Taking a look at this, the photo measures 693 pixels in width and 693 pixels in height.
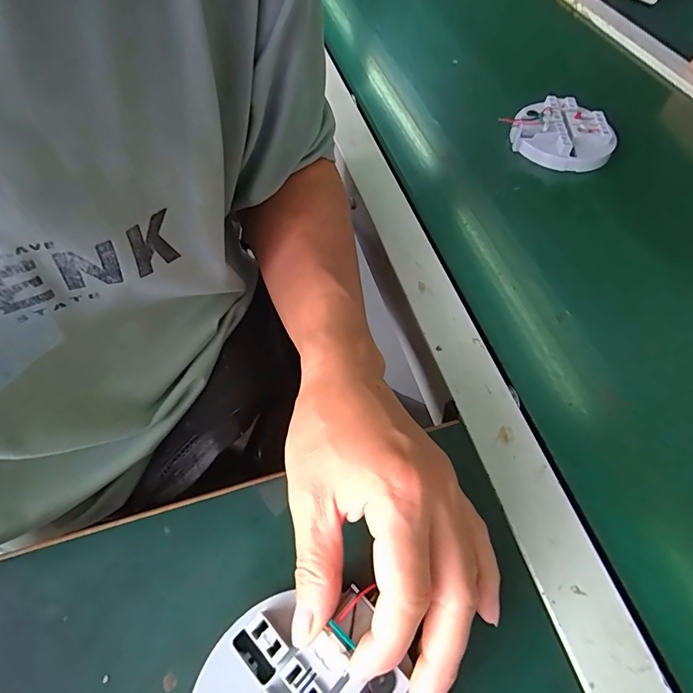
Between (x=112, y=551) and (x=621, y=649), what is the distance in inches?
10.57

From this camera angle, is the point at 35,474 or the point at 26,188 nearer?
the point at 26,188

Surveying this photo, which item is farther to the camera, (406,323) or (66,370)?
(406,323)

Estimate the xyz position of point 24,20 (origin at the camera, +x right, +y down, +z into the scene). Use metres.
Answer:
(-0.100, -0.101, 0.134)

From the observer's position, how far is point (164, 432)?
0.296 metres

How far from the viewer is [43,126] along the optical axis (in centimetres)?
15.3

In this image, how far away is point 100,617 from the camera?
0.744 feet

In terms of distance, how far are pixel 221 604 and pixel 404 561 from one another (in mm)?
112

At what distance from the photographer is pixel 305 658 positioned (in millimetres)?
198

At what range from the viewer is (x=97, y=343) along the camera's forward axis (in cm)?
25.4

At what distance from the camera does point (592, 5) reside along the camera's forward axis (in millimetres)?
616

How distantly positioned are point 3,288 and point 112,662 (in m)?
0.184

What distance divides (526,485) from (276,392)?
186 mm

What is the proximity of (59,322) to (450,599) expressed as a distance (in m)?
0.233

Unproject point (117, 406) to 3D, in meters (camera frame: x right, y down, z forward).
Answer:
(-0.139, 0.036, 0.266)

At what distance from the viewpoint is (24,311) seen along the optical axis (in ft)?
0.678

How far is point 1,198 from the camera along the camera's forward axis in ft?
0.511

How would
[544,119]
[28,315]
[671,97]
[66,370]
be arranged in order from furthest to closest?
[671,97] → [544,119] → [66,370] → [28,315]

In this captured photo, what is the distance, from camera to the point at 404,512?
18.2cm

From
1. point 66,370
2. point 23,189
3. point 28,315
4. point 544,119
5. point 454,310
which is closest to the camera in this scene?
point 23,189

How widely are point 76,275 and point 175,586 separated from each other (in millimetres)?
167

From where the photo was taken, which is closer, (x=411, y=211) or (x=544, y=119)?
(x=411, y=211)

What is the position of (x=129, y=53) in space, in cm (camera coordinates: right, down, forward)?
(-8.1, -11.0, 16.1)
